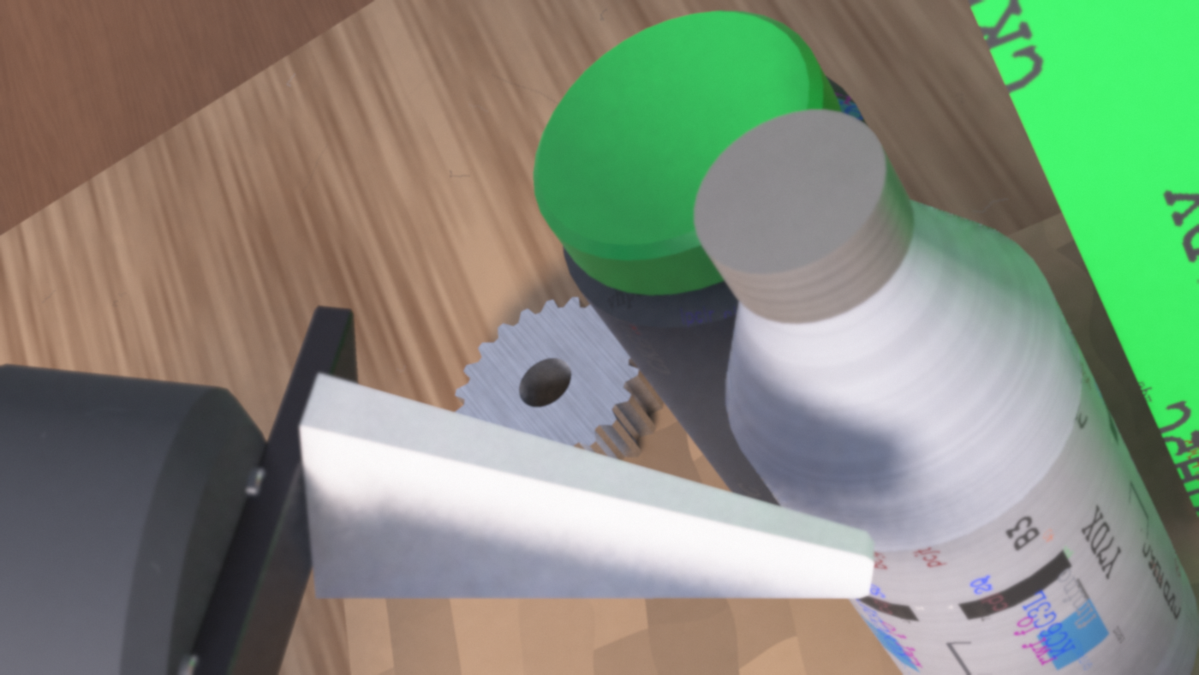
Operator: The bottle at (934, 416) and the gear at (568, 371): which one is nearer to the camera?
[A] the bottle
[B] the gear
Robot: A
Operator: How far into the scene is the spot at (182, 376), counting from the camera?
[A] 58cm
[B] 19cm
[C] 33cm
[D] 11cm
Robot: A
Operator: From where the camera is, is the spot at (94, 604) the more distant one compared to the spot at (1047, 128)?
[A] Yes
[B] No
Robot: B
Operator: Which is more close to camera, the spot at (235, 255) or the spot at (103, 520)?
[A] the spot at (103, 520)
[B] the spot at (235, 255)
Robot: A
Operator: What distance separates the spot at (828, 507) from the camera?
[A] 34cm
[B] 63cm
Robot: A
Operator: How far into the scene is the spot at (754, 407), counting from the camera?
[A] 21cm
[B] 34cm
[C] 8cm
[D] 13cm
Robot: B
